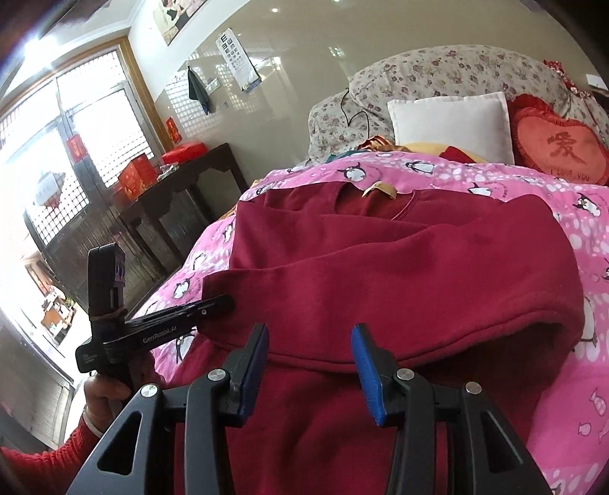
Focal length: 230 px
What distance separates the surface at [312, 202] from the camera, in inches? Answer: 11.3 inches
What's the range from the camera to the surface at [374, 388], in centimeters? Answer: 7.4 centimeters
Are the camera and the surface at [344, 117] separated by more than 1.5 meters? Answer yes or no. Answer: no
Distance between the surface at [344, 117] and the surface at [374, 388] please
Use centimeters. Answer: 92.4 centimeters
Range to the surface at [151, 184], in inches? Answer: 54.9 inches
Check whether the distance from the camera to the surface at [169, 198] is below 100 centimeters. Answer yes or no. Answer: no
